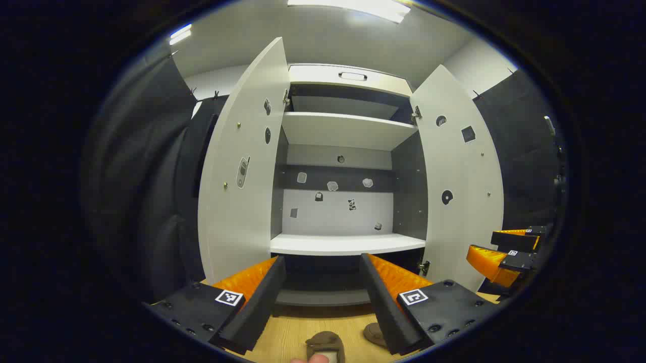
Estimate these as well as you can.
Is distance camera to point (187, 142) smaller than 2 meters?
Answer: yes
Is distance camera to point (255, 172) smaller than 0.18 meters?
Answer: no
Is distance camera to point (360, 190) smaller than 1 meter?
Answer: yes
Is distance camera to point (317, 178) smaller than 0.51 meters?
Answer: no
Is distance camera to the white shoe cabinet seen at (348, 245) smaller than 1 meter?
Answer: yes
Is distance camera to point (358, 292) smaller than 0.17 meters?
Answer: no
